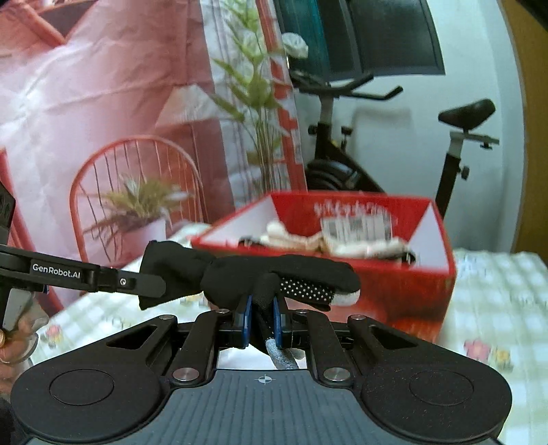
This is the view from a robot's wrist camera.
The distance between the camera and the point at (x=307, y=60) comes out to 1327 millimeters.
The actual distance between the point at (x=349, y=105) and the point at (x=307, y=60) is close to 488 millimeters.
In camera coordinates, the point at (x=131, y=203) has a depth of 635 millimeters.
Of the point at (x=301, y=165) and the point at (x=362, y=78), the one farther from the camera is the point at (x=301, y=165).
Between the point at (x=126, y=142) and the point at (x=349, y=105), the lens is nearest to the point at (x=126, y=142).
